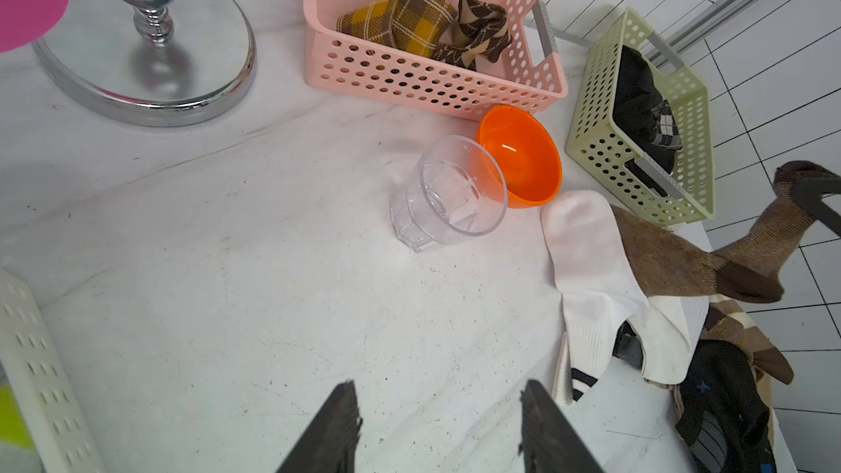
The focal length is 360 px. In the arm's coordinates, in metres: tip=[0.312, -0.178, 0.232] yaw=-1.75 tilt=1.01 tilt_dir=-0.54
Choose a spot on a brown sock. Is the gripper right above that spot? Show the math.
Brown sock: pixel (675, 269)
Where the gripper would land: (286, 384)
Error right in the image ≈ 0.347 m
Error up in the image ≈ 0.095 m
Image right, in the arm's axes = (cos(yaw), sin(yaw)) = (cos(-1.75), sin(-1.75)) = (-0.178, -0.984)
Image up, in the arm's axes = (-sin(yaw), cos(yaw)) = (0.984, -0.178)
Move = error right × image right + error up × image up = 0.347 × (-0.178, -0.984) + 0.095 × (0.984, -0.178) = (0.032, -0.358) m
Target = tip + move = (0.312, -0.178) + (0.032, -0.358) = (0.344, -0.536) m
Length of the move = √(0.032² + (-0.358)²) = 0.359 m
Lined up (within 0.02 m)? 0.359 ≥ 0.02, so no
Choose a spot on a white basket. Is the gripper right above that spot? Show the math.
White basket: pixel (21, 336)
Where the gripper would land: (286, 384)
Error right in the image ≈ -0.133 m
Error up in the image ≈ 0.022 m
Image right, in the arm's axes = (cos(yaw), sin(yaw)) = (cos(-1.75), sin(-1.75)) = (-0.178, -0.984)
Image up, in the arm's axes = (-sin(yaw), cos(yaw)) = (0.984, -0.178)
Move = error right × image right + error up × image up = -0.133 × (-0.178, -0.984) + 0.022 × (0.984, -0.178) = (0.045, 0.127) m
Target = tip + move = (0.312, -0.178) + (0.045, 0.127) = (0.357, -0.051) m
Length of the move = √(0.045² + 0.127²) = 0.135 m
Lined up (within 0.02 m)? 0.135 ≥ 0.02, so no
